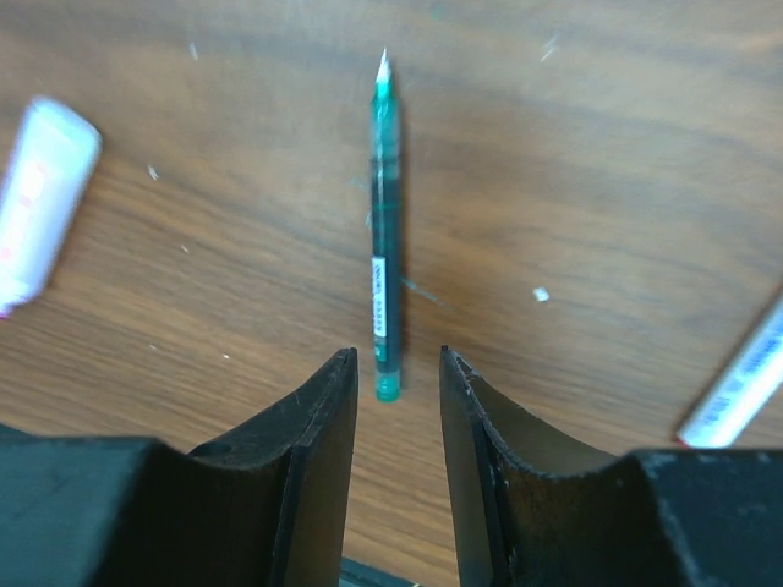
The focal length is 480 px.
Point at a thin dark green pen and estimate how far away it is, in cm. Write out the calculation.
Pixel: (383, 234)
Opposite edges: (386, 51), (386, 401)
Size in the image = 401 - 51 = 350 px
Actual size ≈ 12.5 cm
Depth = focal length * actual size / size in the image = 480 * 12.5 / 350 = 17.1 cm
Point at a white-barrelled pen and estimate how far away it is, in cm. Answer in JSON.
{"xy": [740, 391], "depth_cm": 16.4}
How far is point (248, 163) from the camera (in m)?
0.172
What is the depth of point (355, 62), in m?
0.154
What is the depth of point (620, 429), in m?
0.186
